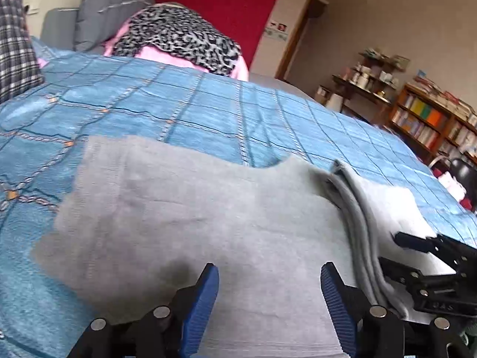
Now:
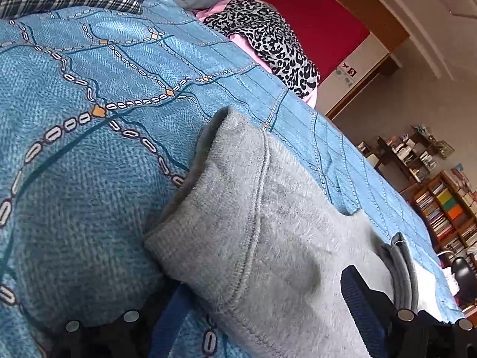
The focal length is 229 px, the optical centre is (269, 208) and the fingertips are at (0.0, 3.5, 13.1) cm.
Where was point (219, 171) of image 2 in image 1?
[71, 197]
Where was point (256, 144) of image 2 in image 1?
[113, 156]
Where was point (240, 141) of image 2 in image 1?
[92, 163]
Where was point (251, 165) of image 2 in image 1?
[106, 176]
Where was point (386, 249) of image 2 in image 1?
[329, 182]
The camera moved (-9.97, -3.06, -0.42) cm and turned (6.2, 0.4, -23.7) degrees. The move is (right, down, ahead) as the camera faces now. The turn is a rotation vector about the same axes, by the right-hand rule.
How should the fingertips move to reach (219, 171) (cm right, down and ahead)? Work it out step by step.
Match in image 1: (71, 197)
Lens distortion: too large to triangulate
Depth by eye: about 12.7 cm
Right of the camera = (x - centre x) * depth / focal length = (219 - 269) * 12.7 / 229 = -2.8 cm
Down from the camera = (y - centre y) * depth / focal length = (171 - 208) * 12.7 / 229 = -2.1 cm
Offset = (right, down, depth) - fingertips = (-2.8, -2.1, 12.7) - (0.0, 3.5, 13.1) = (-2.8, -5.6, -0.4) cm
Is that point where the fingertips would close? no
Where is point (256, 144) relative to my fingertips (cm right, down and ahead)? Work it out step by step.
Match in image 1: (113, 156)
Lens distortion: too large to triangulate
Depth by eye: about 16.5 cm
Right of the camera: about -1.0 cm
Down from the camera: about -4.8 cm
Offset = (right, down, depth) - fingertips = (-1.0, -4.8, 16.5) - (0.0, 3.5, 13.1) = (-1.0, -8.3, 3.4) cm
Is that point where the fingertips would close? no
